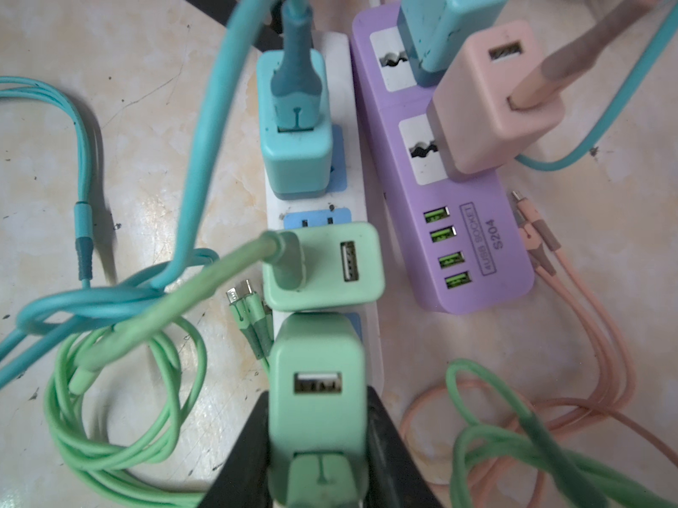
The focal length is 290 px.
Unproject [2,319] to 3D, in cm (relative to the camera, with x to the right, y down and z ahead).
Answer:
(-19.4, 3.6, 15.1)

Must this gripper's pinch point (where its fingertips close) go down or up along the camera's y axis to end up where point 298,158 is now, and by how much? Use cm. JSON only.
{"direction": "up", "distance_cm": 7.8}

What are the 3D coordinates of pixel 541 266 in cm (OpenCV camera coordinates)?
(11.8, 0.6, 17.7)

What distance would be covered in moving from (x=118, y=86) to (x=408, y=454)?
235 millimetres

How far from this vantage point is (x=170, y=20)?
0.174m

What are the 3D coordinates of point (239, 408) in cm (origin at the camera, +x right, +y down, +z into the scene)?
(-5.6, 8.0, 15.7)

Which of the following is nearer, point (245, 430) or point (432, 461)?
point (245, 430)

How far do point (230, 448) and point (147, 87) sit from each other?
0.209 meters

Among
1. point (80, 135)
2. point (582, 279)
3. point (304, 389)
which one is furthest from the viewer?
point (582, 279)

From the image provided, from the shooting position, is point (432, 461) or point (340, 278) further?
point (432, 461)

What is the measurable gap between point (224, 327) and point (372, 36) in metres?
0.171

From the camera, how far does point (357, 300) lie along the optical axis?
9.4 cm

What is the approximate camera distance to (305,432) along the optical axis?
0.238ft

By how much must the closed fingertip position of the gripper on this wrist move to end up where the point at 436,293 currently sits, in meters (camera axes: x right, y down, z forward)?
(0.055, -0.029, 0.045)

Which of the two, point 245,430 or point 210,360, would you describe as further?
point 210,360

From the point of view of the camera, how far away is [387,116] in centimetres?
14.7

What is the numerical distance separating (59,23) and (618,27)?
287 mm

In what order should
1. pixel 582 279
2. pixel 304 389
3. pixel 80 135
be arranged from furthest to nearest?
pixel 582 279, pixel 80 135, pixel 304 389

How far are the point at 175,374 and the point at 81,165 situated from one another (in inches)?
5.06

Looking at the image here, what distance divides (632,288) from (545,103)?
14.4cm

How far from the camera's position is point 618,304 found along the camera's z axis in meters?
0.180

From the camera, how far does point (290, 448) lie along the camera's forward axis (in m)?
0.072

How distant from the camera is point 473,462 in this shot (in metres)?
0.155

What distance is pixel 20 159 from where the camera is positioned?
6.27 inches

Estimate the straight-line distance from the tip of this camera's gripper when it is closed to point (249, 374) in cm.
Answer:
7.8

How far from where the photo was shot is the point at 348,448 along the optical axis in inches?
2.90

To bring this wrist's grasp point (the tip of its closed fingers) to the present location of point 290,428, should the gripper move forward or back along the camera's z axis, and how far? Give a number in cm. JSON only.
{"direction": "back", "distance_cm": 2.4}
